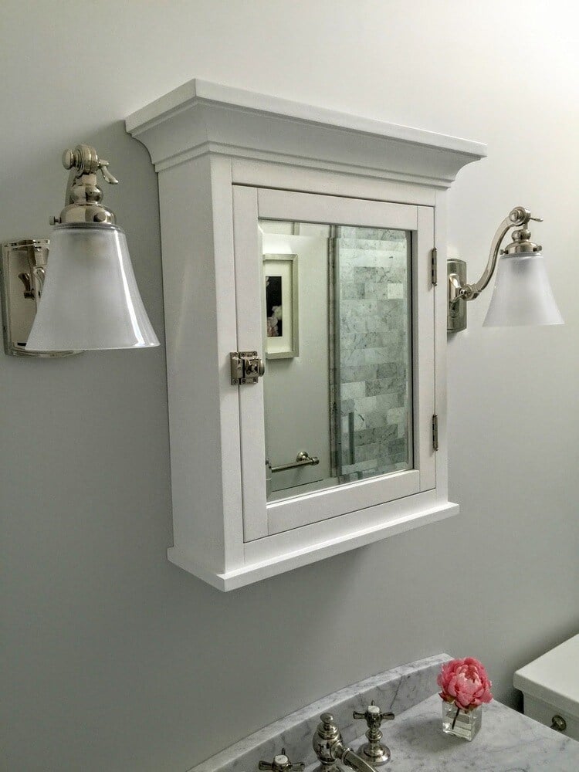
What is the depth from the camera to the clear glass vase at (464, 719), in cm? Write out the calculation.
Opposite edges: (442, 701), (472, 740)
Real span across the view ≈ 8.7 cm
Span in pixels = sqrt((472 - 442)^2 + (740 - 701)^2) = 49 px
Focal length ≈ 690 px
Distance from the camera = focal length * real span / span in pixels = 690 * 8.7 / 49 = 122.5 cm
